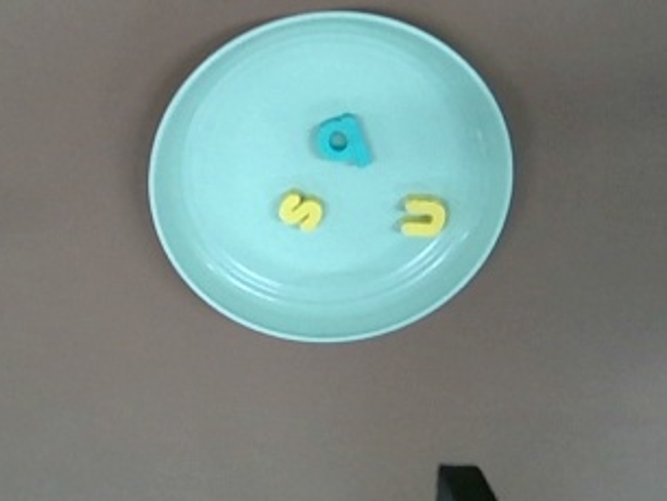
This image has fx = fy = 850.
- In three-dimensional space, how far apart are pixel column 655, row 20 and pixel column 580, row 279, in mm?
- ~160 millimeters
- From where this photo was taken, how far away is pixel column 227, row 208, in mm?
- ~483 millimeters
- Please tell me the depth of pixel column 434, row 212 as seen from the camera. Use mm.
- ~490 millimeters
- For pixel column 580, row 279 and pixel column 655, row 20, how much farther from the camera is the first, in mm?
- ~78 millimeters
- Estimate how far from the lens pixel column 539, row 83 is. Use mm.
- ~464 millimeters
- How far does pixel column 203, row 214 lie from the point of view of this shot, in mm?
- ~482 millimeters
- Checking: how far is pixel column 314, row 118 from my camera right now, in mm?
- ~461 millimeters
